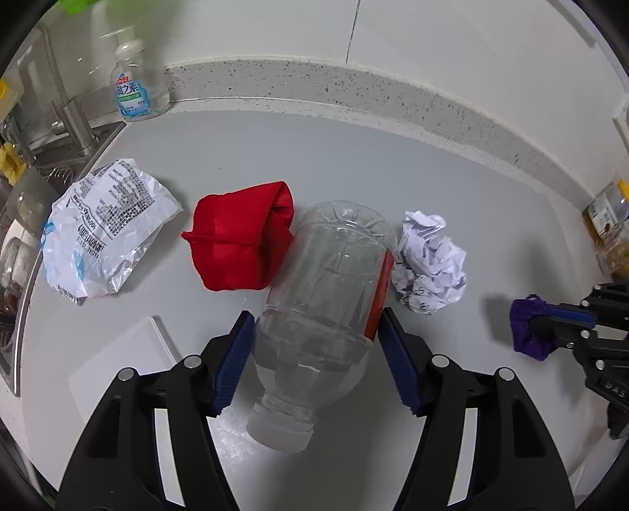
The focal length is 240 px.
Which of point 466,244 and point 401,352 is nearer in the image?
point 401,352

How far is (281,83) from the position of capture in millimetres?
248

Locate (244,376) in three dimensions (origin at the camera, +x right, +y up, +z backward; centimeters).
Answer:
(-4.2, -7.4, -13.0)

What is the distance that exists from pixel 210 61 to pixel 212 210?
255 mm

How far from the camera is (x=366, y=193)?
206mm

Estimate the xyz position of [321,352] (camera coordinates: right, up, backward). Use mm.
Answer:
(3, -39, -92)

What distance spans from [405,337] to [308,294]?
0.146ft

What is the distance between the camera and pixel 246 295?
0.15m

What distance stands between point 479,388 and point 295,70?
0.33 metres

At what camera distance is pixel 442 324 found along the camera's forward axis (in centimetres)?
15.8

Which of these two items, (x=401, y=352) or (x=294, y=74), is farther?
(x=294, y=74)

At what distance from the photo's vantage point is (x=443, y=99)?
23.3cm

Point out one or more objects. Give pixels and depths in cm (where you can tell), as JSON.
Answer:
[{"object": "crumpled white paper ball", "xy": [430, 263], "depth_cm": 13.2}, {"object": "crumpled printed wrapper", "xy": [105, 224]}, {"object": "flat white board", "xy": [121, 365]}, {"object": "soap pump bottle", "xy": [133, 90]}, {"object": "sink", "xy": [103, 136]}, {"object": "clear plastic bottle", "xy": [326, 298]}]

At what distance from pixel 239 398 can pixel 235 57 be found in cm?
35.1

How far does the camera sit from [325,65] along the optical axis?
8.80 inches

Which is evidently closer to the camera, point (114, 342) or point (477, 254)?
point (114, 342)

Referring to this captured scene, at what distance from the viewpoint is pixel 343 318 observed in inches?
3.84

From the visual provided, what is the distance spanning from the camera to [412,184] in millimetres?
221
